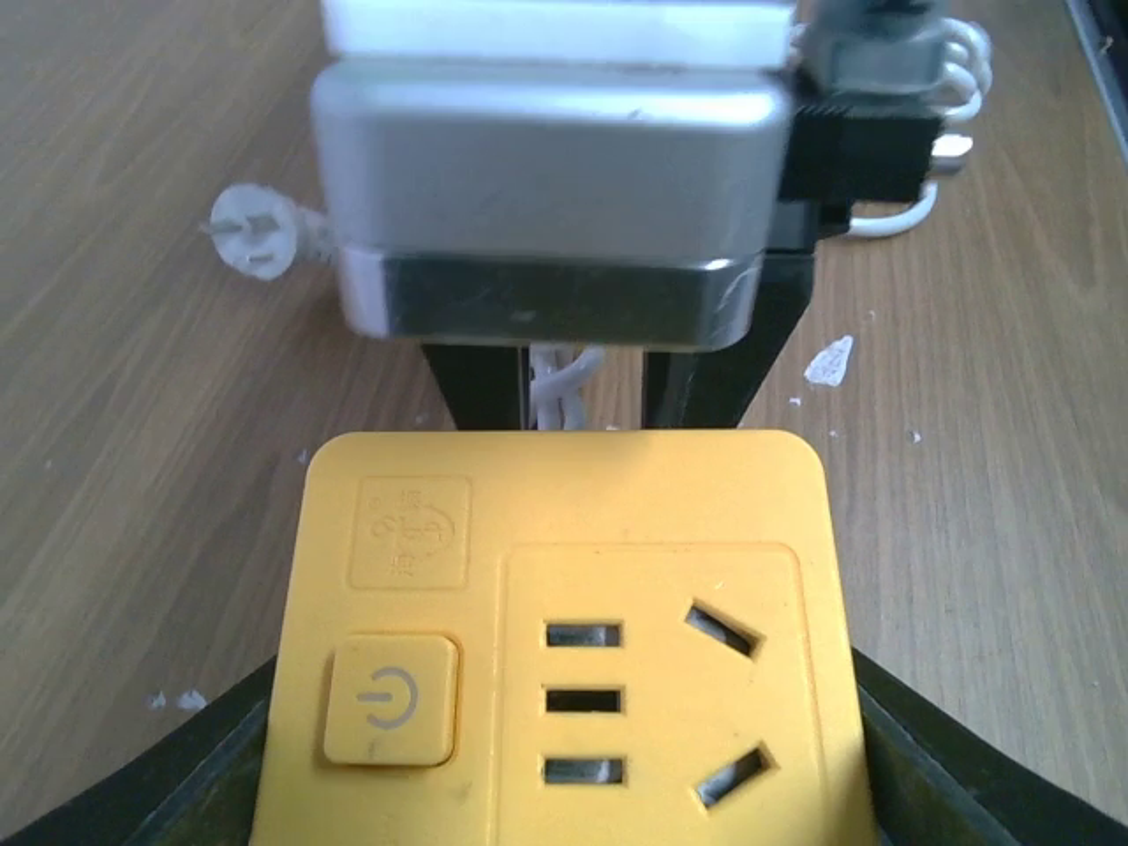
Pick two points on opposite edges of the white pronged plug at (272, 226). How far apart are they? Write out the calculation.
Real span ≈ 3.3 cm
Edges: (247, 275), (288, 197)
Span in the image = √((288 - 247)² + (275 - 197)²) = 88 px
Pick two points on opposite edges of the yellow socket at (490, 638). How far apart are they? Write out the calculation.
Real span ≈ 5.8 cm
Edges: (281, 638), (848, 638)
Span in the image = 848 - 281 = 567 px
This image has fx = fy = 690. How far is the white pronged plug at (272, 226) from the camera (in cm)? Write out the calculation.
Depth = focal length · real span / span in the image = 690 · 3.3 / 88 = 25.9 cm
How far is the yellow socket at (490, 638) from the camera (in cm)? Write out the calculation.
Depth = focal length · real span / span in the image = 690 · 5.8 / 567 = 7.1 cm
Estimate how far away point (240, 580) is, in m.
0.22
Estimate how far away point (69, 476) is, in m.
0.24
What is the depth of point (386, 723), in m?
0.07
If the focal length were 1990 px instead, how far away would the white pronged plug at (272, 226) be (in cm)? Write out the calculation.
Depth = focal length · real span / span in the image = 1990 · 3.3 / 88 = 74.6 cm
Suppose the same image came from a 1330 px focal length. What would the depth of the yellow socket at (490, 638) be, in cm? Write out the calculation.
Depth = focal length · real span / span in the image = 1330 · 5.8 / 567 = 13.6 cm
